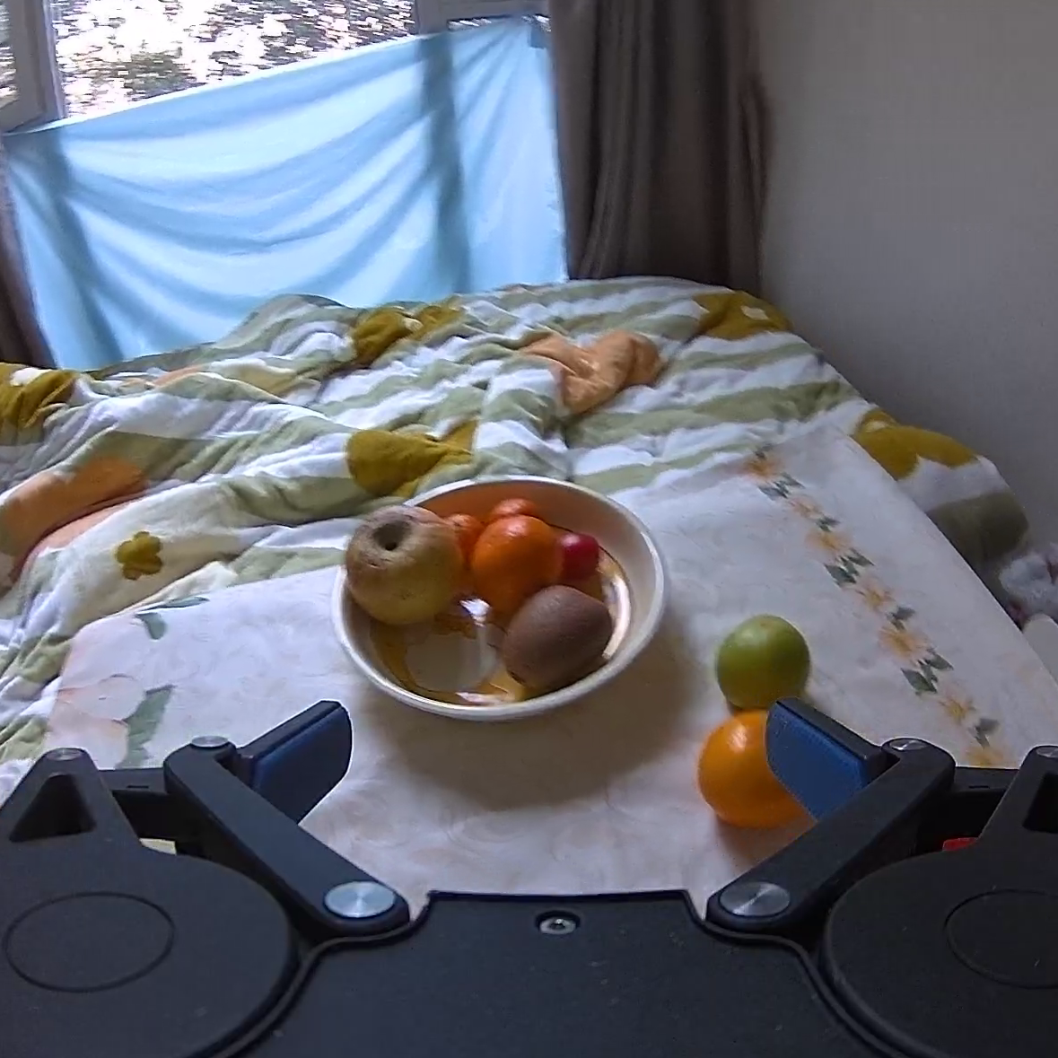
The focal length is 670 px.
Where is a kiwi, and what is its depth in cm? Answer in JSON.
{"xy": [559, 633], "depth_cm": 34.7}
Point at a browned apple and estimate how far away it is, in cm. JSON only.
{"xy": [402, 562], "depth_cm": 36.3}
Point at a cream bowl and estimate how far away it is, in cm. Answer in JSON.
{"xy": [640, 557], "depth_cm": 41.4}
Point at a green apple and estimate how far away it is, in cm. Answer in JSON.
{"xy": [763, 660], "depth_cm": 33.1}
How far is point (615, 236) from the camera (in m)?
1.38
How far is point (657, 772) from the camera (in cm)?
32.8
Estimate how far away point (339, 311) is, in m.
1.23
